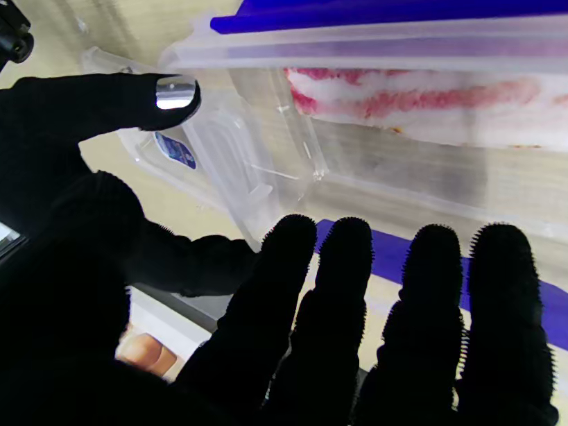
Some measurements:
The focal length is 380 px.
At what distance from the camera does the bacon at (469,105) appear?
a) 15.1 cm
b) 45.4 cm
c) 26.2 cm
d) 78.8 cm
a

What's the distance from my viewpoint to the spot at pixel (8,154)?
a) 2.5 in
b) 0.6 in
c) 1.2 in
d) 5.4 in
d

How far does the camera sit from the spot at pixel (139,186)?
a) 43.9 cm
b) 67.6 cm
a

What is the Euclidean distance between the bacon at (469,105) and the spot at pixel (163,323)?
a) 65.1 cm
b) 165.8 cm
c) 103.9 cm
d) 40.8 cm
a

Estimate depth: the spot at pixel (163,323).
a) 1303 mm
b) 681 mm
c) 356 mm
b

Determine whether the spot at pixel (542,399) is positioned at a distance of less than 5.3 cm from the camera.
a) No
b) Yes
a

